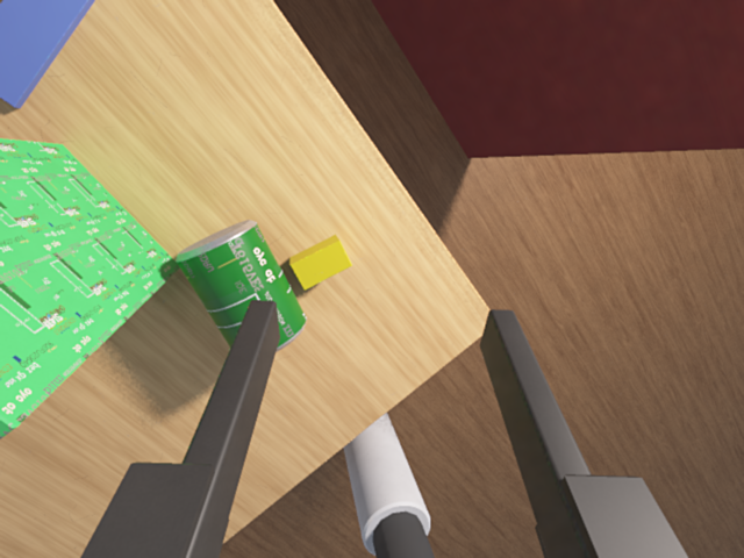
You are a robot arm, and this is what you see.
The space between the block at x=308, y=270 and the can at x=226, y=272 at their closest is 0.9 cm.
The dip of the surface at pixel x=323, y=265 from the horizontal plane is 0 degrees.
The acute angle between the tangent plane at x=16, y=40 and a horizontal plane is 0 degrees.
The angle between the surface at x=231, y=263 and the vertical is 75 degrees.
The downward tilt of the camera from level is 70 degrees.
